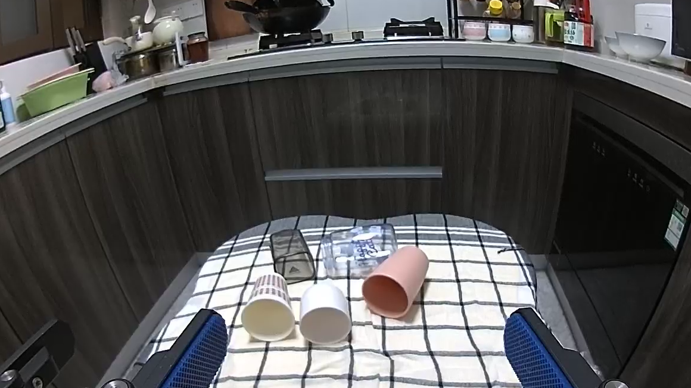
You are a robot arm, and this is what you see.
Question: Given that the dishwasher at (632, 181) won't move, must the white cup at (324, 321) go left or right to reach it?
(A) left
(B) right
Answer: (B)

Question: To get the white cup at (324, 321) onto the dishwasher at (632, 181), is the required image direction down or up?
(A) up
(B) down
Answer: (A)

Question: Quick check: is the white cup at (324, 321) more than 88 mm wide?
(A) Yes
(B) No
Answer: (B)

Question: Compared with the dishwasher at (632, 181), is the pink-brown cup at (394, 284) further right or left in the photo?
(A) right
(B) left
Answer: (B)

Question: Is the 30 mm finger gap too small to fit the pink-brown cup at (394, 284)?
(A) Yes
(B) No
Answer: (A)

Question: Which way, up or down in the image, would the dishwasher at (632, 181) have to slide to end up at the pink-brown cup at (394, 284)?
(A) up
(B) down
Answer: (B)

